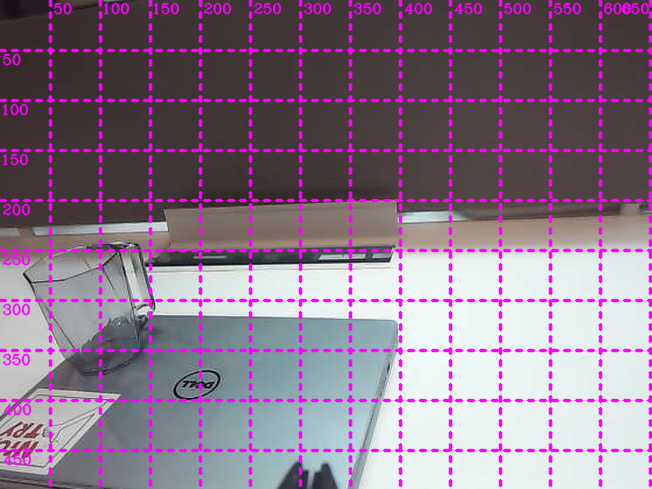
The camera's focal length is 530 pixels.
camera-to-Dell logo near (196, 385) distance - 46.7cm
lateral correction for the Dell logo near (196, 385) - left
